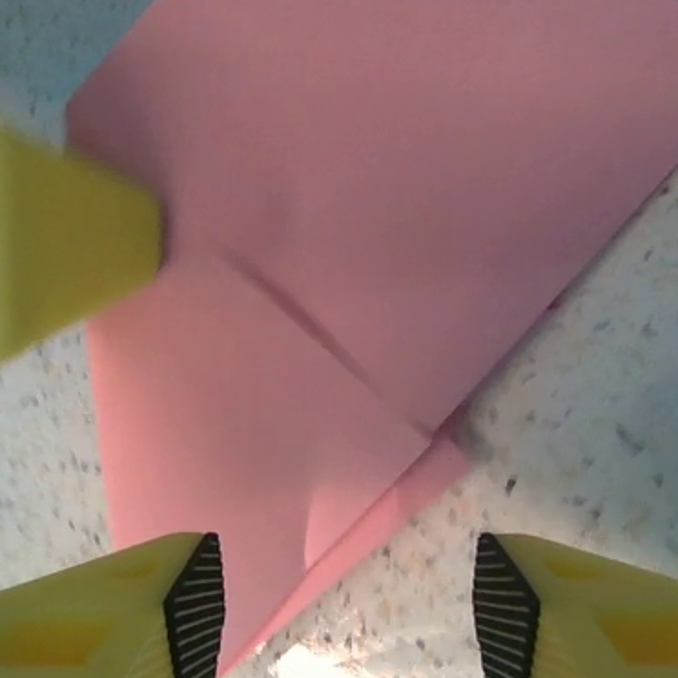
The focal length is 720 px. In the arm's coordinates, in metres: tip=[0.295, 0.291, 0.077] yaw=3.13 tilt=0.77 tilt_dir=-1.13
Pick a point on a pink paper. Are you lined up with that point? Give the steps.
Pink paper: at (410, 88)
Spot straight below the gripper: (472, 523)
Gap right in the image ≈ 0.000 m
Gap up in the image ≈ 0.086 m
Image right, in the arm's axes = (cos(yaw), sin(yaw)) = (cos(3.13), sin(3.13)) = (-1.000, 0.012)
Image up, in the arm's axes = (-sin(yaw), cos(yaw)) = (-0.012, -1.000)
Move = gap right · image right + gap up · image up = 0.000 · (-1.000, 0.012) + 0.086 · (-0.012, -1.000) = (-0.001, -0.086) m
Target = tip + move = (0.295, 0.291) + (-0.001, -0.086) = (0.294, 0.205) m
Distance to move = √((-0.001)² + (-0.086)²) = 0.086 m
Lined up (within 0.02 m)? 0.086 ≥ 0.02, so no
